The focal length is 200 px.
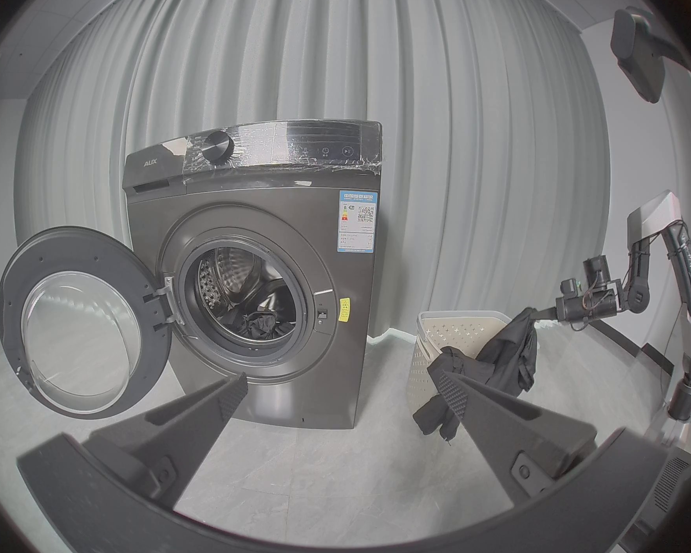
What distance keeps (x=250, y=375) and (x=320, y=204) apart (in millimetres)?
480

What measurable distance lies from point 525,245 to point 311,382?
1.30 m

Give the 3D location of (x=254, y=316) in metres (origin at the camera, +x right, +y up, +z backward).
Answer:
(-0.300, -0.133, -0.629)

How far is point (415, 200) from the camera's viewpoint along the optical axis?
920mm

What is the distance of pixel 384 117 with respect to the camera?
0.74m

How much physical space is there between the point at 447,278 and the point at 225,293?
1.06 metres

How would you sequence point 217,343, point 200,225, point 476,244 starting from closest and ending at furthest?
point 200,225, point 217,343, point 476,244

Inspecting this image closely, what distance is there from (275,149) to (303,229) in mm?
152

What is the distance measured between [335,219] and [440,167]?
0.75 metres

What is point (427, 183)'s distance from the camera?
34.06 inches

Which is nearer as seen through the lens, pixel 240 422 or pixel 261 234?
pixel 261 234

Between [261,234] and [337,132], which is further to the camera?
[261,234]

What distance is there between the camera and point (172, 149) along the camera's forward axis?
293mm

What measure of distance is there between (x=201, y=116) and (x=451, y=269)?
146.6 cm

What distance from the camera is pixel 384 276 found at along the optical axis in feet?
3.17

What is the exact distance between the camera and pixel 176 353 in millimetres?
466

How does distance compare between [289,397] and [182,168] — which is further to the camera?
[289,397]

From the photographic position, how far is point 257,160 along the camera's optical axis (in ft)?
1.01

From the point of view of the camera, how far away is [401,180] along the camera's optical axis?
2.760 ft

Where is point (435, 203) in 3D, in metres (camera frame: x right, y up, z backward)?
(0.422, 0.336, -0.876)

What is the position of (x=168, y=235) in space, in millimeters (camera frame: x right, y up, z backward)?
(-395, 91, -358)

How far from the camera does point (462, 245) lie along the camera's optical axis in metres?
0.94

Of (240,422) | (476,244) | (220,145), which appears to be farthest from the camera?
(476,244)
